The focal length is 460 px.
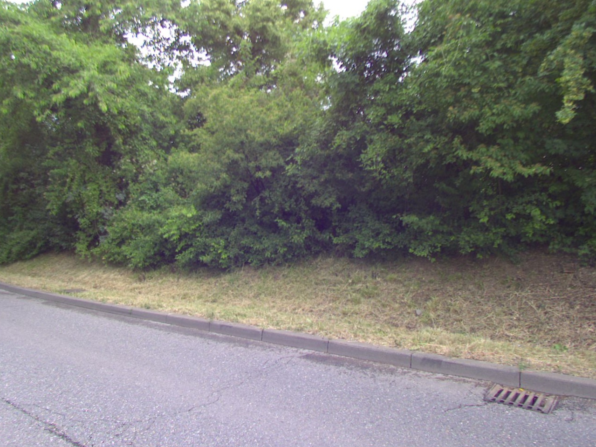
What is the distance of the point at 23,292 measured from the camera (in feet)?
35.0

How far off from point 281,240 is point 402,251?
7.44 feet

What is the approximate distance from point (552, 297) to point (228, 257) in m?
5.74

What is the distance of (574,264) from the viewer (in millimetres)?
6739

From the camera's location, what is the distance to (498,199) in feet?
25.4

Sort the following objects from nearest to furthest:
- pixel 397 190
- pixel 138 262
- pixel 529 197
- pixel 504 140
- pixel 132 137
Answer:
pixel 504 140 < pixel 529 197 < pixel 397 190 < pixel 138 262 < pixel 132 137

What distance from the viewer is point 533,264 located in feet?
23.1

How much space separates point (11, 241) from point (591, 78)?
735 inches

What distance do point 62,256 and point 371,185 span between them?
39.2ft

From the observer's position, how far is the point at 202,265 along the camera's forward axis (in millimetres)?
10377

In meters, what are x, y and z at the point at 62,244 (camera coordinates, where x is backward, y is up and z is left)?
(-15.70, -0.74, 8.39)

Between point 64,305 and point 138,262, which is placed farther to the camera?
point 138,262

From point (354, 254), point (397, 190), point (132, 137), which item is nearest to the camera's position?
point (397, 190)

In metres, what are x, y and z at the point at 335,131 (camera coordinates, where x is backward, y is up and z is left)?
(-8.50, 1.60, -0.64)

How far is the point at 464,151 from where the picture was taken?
612 centimetres

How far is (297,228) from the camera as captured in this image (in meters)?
8.82

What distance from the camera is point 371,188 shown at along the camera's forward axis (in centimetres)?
797

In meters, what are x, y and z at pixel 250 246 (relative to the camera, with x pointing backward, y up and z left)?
(-9.48, -0.46, 1.00)

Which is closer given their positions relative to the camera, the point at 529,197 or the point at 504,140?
the point at 504,140

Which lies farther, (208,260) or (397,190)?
(208,260)

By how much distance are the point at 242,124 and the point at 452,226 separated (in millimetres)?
3983

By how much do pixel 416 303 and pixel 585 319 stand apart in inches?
76.6

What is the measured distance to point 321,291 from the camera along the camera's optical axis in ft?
26.3
